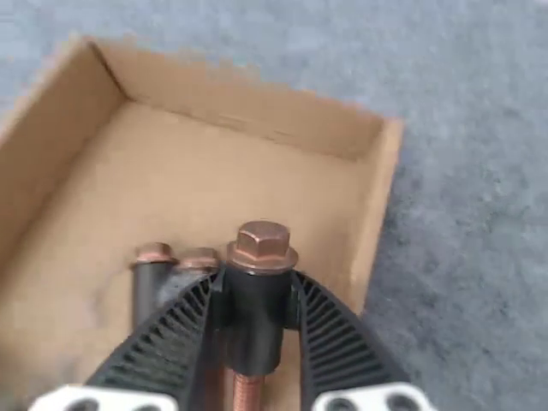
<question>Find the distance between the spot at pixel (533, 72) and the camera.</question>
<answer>approx. 21.9cm</answer>
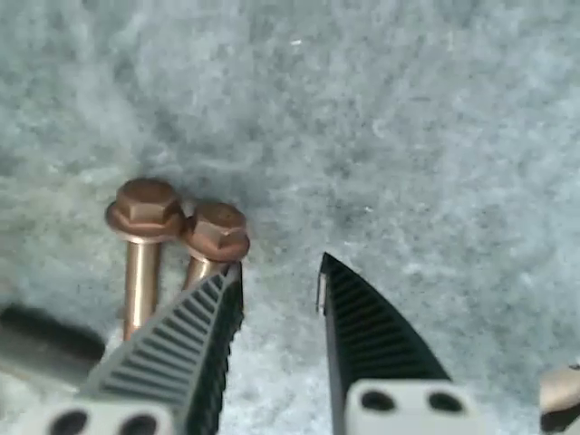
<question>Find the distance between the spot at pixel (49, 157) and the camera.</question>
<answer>approx. 11.4cm</answer>
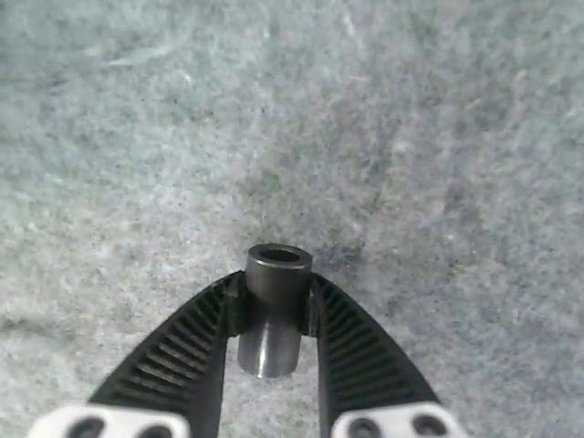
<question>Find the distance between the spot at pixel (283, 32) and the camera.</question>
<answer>approx. 11.3cm</answer>
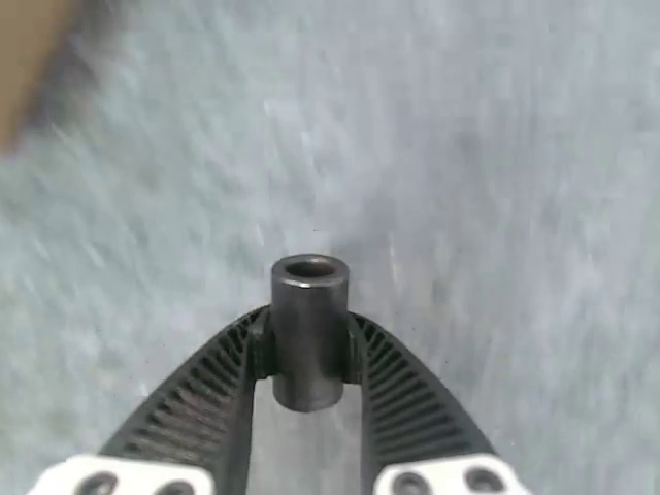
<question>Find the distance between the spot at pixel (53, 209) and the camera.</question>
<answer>approx. 14.2cm</answer>
